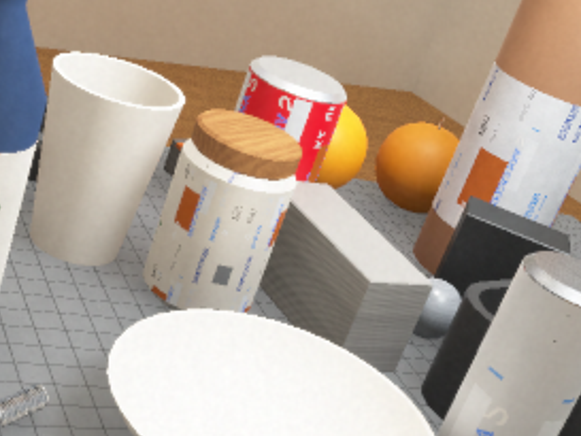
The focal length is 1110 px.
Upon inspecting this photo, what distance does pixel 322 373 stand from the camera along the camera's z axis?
0.587 meters

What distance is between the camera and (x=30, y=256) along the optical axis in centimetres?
64.4

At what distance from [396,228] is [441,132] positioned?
0.089 m

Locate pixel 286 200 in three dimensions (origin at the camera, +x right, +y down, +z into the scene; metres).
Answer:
(-0.002, -0.009, 0.628)

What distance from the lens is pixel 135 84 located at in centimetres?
67.3

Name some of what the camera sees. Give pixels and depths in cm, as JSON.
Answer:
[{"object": "can", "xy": [524, 383], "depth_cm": 51.7}, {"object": "jar", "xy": [222, 213], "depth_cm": 61.1}, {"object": "bowl", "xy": [271, 422], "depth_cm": 56.3}]

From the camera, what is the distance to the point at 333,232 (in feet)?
2.167

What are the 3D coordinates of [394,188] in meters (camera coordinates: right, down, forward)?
(0.084, -0.023, 0.905)

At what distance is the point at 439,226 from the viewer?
2.700 feet

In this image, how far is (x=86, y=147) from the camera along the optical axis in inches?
24.30

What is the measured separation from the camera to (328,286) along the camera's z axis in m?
0.647

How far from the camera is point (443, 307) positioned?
70.0 cm
